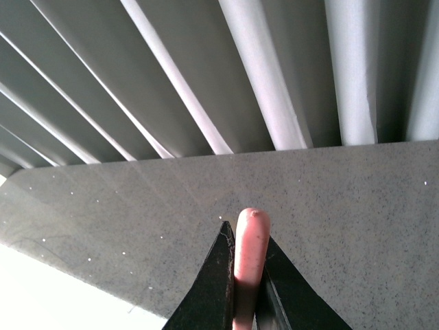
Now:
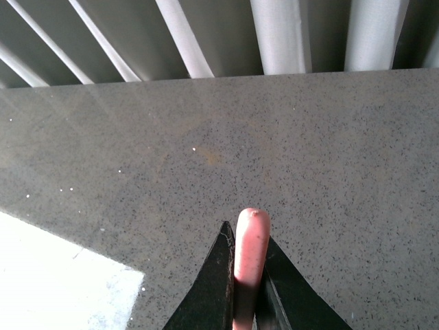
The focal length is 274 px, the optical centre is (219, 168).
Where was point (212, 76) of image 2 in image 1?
[231, 153]
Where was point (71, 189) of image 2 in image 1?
[124, 253]
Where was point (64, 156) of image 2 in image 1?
[116, 224]
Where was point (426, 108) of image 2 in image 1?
[406, 178]
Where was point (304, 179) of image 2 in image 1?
[310, 242]
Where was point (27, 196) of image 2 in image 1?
[89, 259]
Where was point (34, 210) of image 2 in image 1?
[95, 272]
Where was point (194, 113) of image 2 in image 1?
[219, 186]
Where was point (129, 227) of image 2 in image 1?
[171, 285]
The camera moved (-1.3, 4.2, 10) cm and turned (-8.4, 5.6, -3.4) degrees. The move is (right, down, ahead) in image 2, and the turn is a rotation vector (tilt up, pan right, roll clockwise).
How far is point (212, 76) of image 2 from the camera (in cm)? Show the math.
Match in image 1: (231, 153)
Lens distortion: small
Corrected for the turn = (231, 153) rotated by (8.4, -5.6, 3.4) degrees = (206, 112)
Disparity in y = 112 − 76 = 36 px
Pixels from centre = 112 − 168 = -56 px
Depth = (focal length × move down − pixels from centre × move ahead) ÷ disparity = (274 × 4.2 − (-56) × 10) ÷ 36 = (1150.8 − (-560)) ÷ 36 = 1710.8 ÷ 36 = 47.5 cm
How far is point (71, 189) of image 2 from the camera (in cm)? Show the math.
Match in image 1: (124, 253)
Lens distortion: small
Corrected for the turn = (124, 253) rotated by (8.4, -5.6, 3.4) degrees = (93, 207)
Disparity in x = 93 − 71 = 22 px
Pixels from centre = 93 − 219 = -126 px
Depth = (focal length × move right − pixels from centre × move ahead) ÷ disparity = (274 × (-1.3) − (-126) × 10) ÷ 22 = (-356.2 − (-1260)) ÷ 22 = 903.8 ÷ 22 = 41.1 cm
